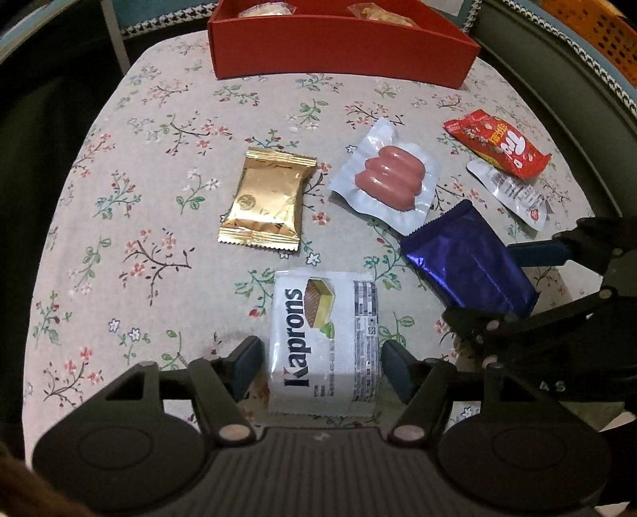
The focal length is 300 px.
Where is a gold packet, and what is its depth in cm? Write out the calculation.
Position in the image: (264, 198)
Opposite edges: (236, 193), (302, 207)
Span in pixels = √((302 − 236)² + (207 − 193)²) = 67 px
True span ≈ 4.4 cm
Distance from the camera = focal length × true span ÷ span in pixels = 300 × 4.4 ÷ 67 = 19.7 cm
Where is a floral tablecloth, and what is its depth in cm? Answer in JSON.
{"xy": [139, 179], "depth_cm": 19.4}
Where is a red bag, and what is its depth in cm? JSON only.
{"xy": [498, 143], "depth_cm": 22.8}
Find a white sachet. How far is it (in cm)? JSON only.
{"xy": [513, 190], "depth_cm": 21.2}
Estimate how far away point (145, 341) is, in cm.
15.4
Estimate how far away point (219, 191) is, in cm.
19.5
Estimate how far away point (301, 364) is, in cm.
13.8
